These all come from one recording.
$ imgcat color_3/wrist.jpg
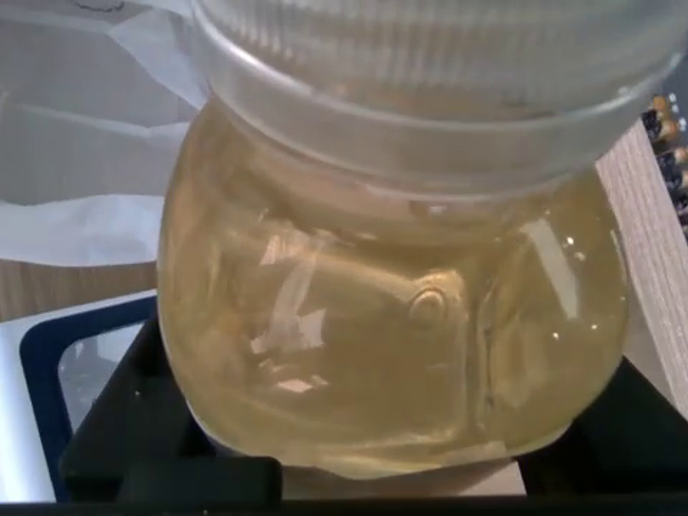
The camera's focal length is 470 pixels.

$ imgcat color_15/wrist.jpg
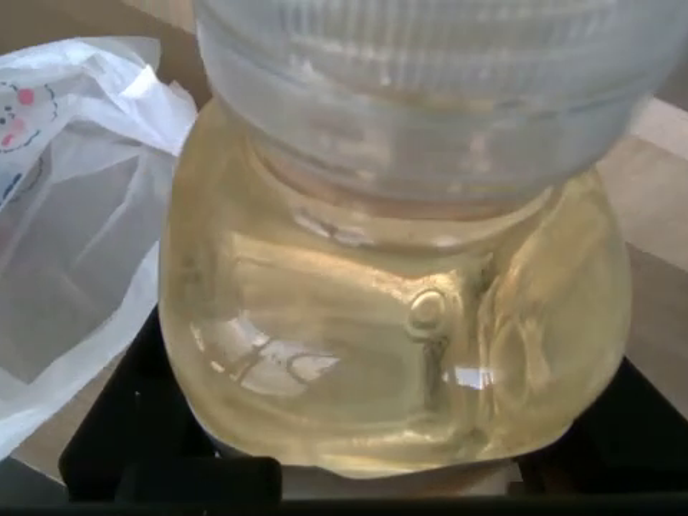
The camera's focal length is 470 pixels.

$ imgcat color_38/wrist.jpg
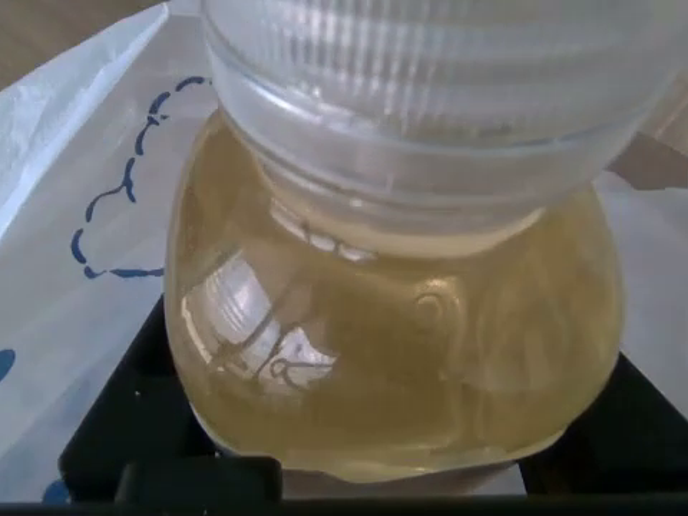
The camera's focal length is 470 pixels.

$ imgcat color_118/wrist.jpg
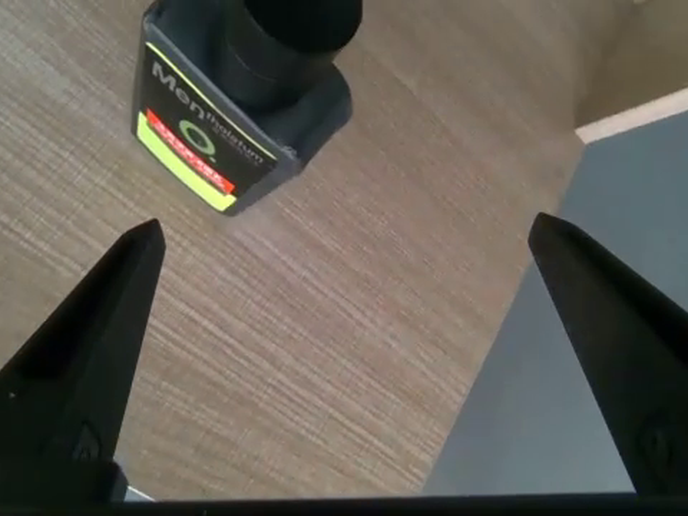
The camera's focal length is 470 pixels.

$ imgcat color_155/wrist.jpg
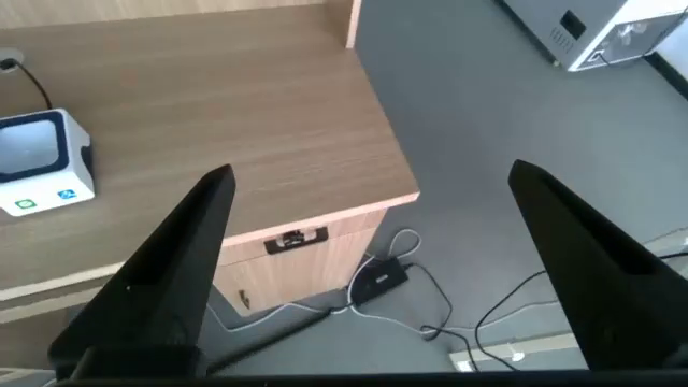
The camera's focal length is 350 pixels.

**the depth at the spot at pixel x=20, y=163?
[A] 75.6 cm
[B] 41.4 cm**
B

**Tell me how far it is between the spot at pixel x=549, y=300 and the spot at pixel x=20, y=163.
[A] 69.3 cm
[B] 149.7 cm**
B

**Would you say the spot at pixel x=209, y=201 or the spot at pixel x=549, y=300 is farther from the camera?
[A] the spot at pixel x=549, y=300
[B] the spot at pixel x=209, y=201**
A

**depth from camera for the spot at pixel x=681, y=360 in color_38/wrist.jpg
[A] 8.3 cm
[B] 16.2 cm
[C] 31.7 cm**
B

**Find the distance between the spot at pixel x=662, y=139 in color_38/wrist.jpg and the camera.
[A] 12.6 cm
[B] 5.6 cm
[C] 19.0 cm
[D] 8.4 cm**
C

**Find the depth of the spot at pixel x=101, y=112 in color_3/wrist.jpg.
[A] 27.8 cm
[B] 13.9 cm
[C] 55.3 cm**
A

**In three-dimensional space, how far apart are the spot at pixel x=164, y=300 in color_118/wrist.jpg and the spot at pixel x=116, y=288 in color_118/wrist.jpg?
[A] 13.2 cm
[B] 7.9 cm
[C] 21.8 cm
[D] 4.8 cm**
A

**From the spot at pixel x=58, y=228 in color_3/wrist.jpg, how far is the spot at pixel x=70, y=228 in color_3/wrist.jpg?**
0.5 cm.

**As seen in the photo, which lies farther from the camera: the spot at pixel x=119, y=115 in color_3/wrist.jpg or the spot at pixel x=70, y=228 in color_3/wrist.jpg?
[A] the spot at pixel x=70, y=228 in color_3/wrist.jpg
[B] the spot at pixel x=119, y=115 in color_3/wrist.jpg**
B

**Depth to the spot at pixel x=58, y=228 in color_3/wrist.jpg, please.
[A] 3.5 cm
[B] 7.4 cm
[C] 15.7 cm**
C

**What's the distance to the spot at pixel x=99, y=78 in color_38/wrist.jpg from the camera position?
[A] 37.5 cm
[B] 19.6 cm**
B

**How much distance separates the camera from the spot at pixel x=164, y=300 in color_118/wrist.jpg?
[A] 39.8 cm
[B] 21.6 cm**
B

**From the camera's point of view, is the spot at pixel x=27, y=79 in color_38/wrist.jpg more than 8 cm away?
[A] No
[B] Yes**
B

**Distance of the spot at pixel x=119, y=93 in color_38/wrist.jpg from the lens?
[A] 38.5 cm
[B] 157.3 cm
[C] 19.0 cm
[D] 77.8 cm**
C

